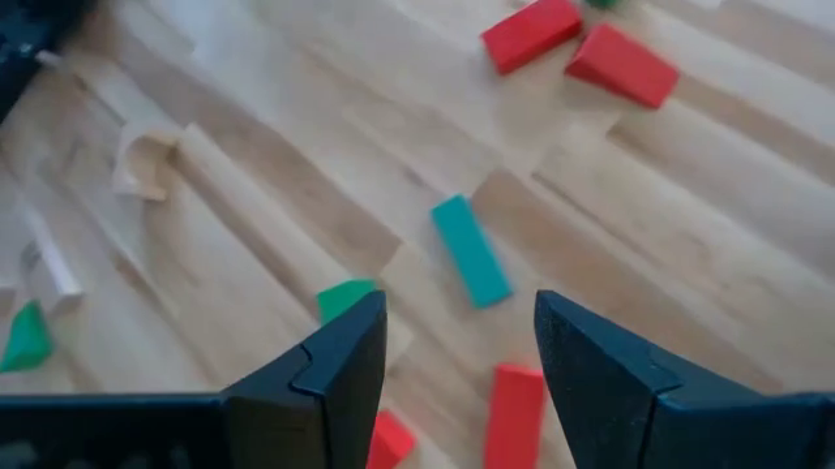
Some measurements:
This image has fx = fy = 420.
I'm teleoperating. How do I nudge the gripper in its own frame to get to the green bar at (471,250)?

Right 19 mm, down 50 mm and forward 158 mm.

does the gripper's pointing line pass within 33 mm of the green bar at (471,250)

No.

